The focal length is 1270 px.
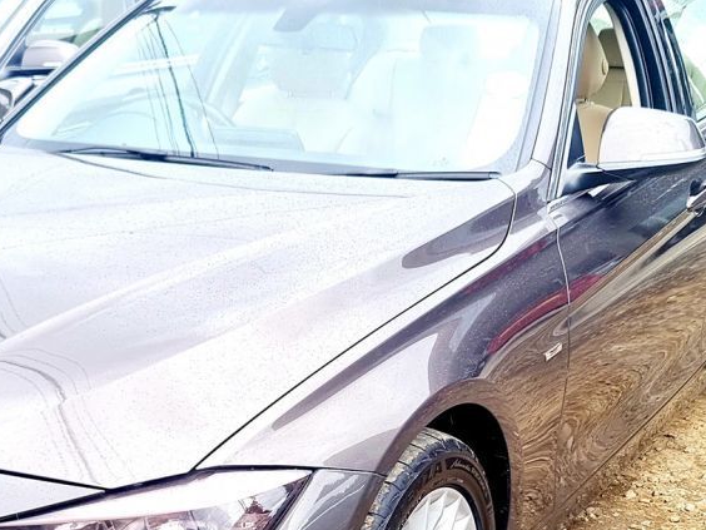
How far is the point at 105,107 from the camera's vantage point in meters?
3.50

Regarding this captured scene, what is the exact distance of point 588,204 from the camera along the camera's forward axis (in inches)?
121

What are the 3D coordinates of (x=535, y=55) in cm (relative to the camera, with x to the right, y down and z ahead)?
(44, -51, 318)

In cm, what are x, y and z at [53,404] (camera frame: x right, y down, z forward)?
(-48, 22, 200)

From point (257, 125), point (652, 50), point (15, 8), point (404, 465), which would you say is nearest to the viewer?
point (404, 465)

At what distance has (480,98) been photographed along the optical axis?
3132 millimetres

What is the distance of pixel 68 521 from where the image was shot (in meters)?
1.86

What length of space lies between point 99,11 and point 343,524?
4.78m

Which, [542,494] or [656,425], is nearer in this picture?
[542,494]

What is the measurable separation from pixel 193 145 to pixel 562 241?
96cm

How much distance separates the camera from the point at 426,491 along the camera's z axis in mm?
2310

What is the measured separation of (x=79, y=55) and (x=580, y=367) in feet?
5.95

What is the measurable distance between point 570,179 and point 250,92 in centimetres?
88

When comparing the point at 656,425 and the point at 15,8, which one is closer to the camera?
the point at 656,425

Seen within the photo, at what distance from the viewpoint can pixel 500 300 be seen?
263 cm

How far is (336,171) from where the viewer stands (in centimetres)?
304

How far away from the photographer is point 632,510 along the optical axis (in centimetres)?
391

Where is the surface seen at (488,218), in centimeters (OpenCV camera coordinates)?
(29, -10, 276)

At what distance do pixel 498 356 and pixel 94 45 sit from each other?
188 cm

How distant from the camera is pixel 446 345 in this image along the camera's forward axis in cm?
242

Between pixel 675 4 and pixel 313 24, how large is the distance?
1.31 metres

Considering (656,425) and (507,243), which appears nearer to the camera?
(507,243)

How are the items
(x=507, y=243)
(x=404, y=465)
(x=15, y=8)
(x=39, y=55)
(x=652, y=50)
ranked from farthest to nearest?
1. (x=15, y=8)
2. (x=39, y=55)
3. (x=652, y=50)
4. (x=507, y=243)
5. (x=404, y=465)
